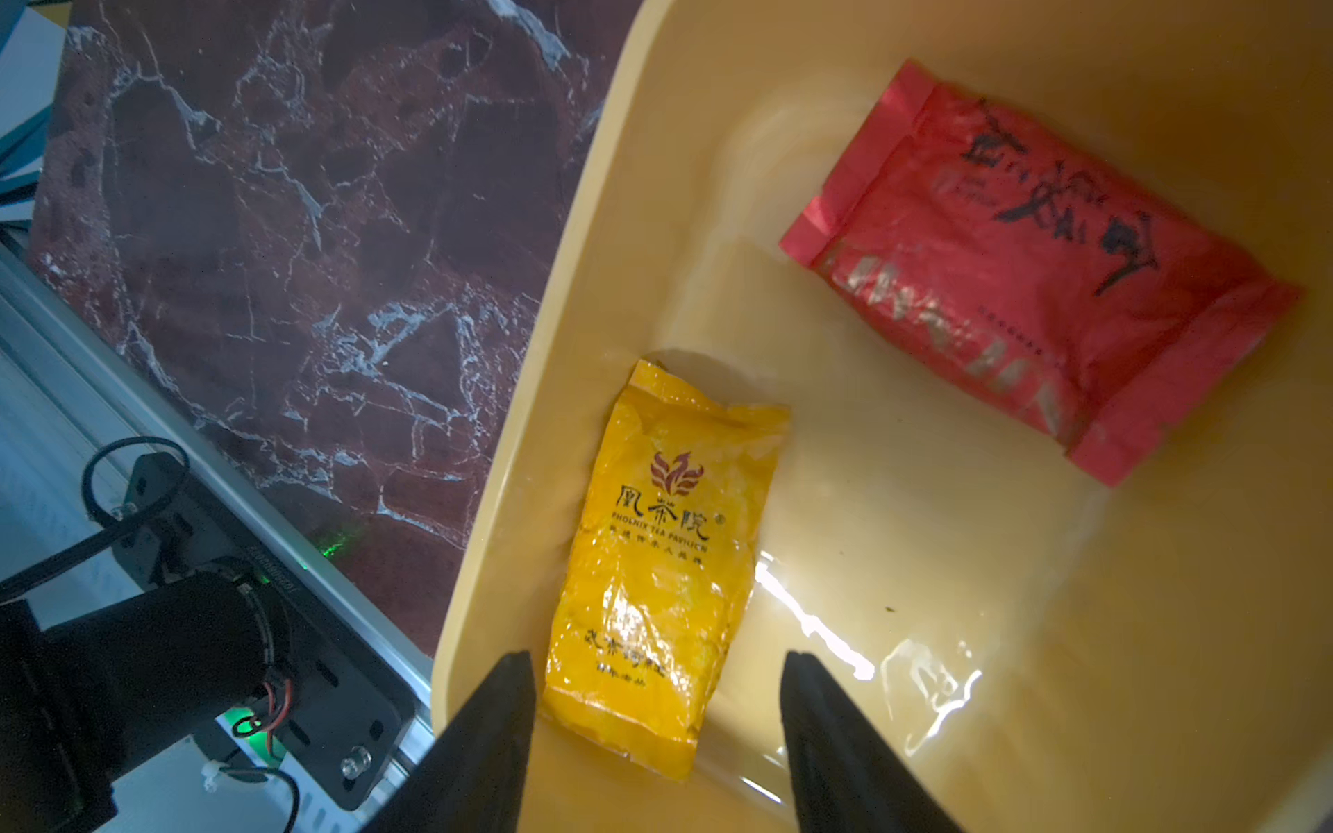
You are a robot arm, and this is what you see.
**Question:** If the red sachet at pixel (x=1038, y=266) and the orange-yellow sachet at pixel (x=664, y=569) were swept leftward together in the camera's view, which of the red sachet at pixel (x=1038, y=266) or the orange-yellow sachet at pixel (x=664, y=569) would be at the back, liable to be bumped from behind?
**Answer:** the red sachet

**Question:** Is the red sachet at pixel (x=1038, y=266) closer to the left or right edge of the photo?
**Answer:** right

